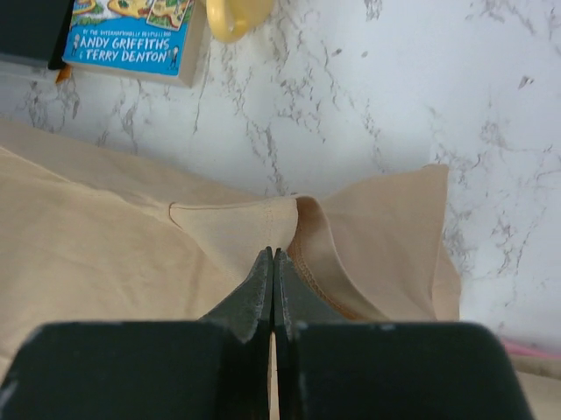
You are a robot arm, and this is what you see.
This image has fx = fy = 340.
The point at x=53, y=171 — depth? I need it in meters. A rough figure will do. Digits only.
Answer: 0.31
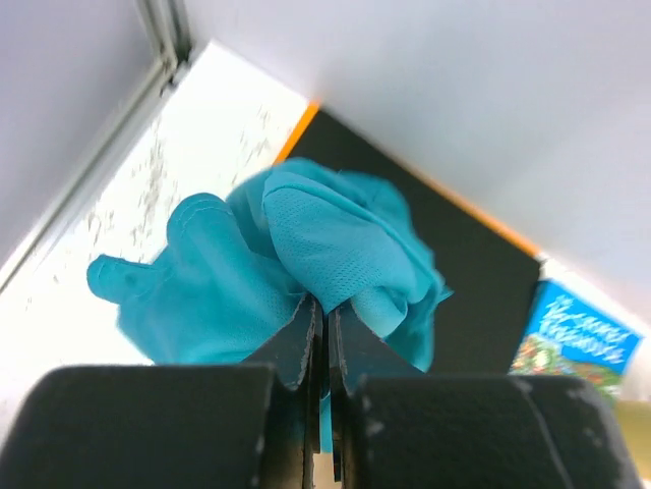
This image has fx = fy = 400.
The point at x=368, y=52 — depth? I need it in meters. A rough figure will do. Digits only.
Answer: 0.31
